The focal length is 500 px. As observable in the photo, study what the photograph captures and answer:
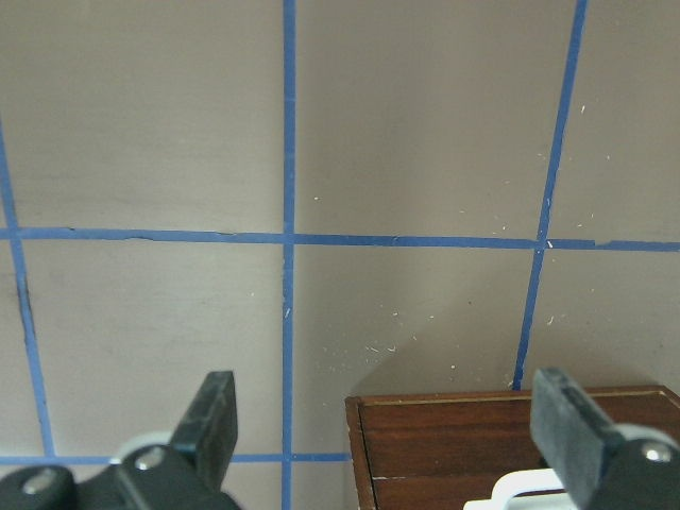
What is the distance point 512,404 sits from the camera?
496mm

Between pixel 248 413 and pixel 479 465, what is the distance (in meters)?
0.23

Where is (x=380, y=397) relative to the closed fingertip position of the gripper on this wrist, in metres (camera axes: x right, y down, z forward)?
(0.021, 0.107, 0.342)

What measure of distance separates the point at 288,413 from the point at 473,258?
0.24 m

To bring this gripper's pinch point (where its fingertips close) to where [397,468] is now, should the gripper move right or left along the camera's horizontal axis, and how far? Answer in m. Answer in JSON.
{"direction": "right", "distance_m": 0.029}

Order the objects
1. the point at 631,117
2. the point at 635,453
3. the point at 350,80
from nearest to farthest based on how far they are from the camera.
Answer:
1. the point at 635,453
2. the point at 350,80
3. the point at 631,117

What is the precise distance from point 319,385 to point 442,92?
0.991ft

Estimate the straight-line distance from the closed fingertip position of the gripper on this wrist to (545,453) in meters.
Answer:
0.05

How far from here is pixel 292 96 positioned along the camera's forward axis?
41.9 centimetres

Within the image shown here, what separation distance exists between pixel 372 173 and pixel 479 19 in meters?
0.15

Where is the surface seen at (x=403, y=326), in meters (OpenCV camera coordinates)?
(0.054, 0.072, 0.490)

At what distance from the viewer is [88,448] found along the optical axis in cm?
50.3

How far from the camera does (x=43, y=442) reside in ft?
1.63

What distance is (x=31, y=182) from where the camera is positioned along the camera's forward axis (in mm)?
423

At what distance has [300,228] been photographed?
0.45m

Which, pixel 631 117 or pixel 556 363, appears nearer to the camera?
pixel 631 117

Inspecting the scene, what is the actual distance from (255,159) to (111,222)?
14.0 centimetres

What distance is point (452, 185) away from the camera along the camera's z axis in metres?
0.45

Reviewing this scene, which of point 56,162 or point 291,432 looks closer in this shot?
point 56,162

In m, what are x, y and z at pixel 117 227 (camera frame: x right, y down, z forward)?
(-0.205, -0.023, 0.440)

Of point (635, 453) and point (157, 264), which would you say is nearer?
point (635, 453)

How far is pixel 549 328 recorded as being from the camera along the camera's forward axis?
503 mm

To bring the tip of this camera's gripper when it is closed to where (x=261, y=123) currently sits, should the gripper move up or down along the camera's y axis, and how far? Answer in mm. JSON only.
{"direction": "up", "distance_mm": 150}

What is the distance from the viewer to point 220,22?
398mm

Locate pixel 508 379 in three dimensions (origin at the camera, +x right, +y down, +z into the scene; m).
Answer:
(0.166, 0.131, 0.517)

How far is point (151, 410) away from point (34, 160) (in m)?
0.26

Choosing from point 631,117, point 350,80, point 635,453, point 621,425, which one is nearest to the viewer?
point 635,453
